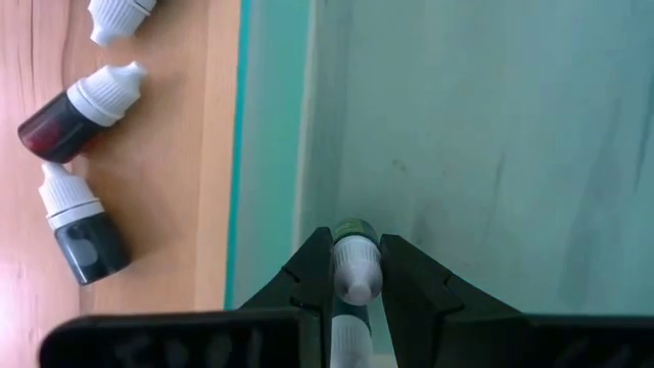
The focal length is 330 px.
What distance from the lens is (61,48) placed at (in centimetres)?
12.9

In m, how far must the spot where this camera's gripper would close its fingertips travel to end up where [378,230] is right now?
0.028

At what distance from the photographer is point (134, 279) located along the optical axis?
14.0 centimetres

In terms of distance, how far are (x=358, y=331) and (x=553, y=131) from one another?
107mm

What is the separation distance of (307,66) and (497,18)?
0.075 meters

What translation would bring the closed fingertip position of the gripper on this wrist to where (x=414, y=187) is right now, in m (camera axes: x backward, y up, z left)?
(-0.024, 0.019, -0.024)

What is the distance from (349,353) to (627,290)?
0.407 feet

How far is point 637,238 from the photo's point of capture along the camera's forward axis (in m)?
0.134

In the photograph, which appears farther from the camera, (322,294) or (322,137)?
(322,137)

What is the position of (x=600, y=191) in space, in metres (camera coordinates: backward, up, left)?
(-0.132, -0.002, -0.109)

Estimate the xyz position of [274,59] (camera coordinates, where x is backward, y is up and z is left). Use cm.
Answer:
(-12.8, 4.9, 2.2)

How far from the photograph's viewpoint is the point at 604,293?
13.7cm

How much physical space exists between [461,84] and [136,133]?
130 mm

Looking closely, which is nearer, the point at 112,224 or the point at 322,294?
the point at 322,294

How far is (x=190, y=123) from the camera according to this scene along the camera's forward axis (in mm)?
132

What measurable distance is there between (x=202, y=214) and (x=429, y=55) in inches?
4.33

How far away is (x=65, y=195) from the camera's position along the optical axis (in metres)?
0.121

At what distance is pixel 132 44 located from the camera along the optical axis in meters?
0.128

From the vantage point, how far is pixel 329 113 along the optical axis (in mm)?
130

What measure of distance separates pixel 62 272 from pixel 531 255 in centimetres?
19.8

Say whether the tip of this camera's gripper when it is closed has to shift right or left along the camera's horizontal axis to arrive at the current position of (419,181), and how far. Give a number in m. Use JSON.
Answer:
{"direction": "right", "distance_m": 0.026}

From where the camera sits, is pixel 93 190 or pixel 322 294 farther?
pixel 93 190

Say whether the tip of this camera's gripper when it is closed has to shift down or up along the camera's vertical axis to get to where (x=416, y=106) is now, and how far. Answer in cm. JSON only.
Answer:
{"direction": "up", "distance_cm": 5.1}

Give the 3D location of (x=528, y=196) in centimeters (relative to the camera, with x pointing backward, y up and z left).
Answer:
(-13.3, -0.4, -8.0)

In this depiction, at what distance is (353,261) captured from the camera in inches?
3.61
